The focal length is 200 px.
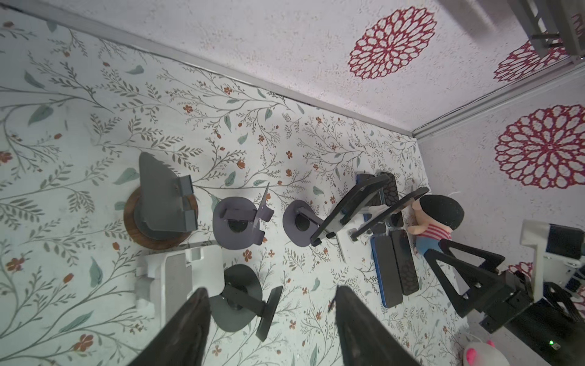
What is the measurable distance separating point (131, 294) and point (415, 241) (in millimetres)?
667

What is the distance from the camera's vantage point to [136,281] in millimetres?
244

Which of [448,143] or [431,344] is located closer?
[431,344]

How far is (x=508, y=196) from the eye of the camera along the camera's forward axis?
606 millimetres

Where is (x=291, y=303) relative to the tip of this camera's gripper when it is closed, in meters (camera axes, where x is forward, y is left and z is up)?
(0.262, -0.029, -0.149)

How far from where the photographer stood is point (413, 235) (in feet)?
1.967

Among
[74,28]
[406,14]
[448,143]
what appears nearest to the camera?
[74,28]

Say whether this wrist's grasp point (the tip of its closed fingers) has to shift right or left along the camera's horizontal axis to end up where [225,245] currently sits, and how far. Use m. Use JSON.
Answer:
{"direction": "left", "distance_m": 0.080}

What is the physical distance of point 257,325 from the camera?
1.050 ft

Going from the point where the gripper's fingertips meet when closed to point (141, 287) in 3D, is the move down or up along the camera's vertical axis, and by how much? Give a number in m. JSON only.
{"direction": "down", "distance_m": 0.059}

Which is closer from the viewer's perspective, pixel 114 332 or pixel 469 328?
pixel 114 332

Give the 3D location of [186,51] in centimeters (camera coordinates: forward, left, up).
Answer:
(40.3, 17.3, 24.0)

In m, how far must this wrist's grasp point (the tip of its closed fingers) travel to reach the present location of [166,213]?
0.157

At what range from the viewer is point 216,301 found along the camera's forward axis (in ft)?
0.981

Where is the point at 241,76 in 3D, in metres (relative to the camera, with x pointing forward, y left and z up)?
(0.447, 0.073, 0.214)

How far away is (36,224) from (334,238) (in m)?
0.460

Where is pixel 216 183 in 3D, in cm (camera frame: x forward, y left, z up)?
(34.8, 10.0, -0.3)

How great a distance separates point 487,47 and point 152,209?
0.734 m

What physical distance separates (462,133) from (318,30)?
65.5 cm

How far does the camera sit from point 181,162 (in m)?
0.329

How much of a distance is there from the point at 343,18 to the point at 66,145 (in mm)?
478

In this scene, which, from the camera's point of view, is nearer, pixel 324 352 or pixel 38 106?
pixel 38 106

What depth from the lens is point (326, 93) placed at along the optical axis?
567 mm

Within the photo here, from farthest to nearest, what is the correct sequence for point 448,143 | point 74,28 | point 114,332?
point 448,143, point 74,28, point 114,332

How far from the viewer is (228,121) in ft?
1.281

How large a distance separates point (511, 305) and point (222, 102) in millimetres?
499

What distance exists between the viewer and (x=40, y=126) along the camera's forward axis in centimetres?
25.5
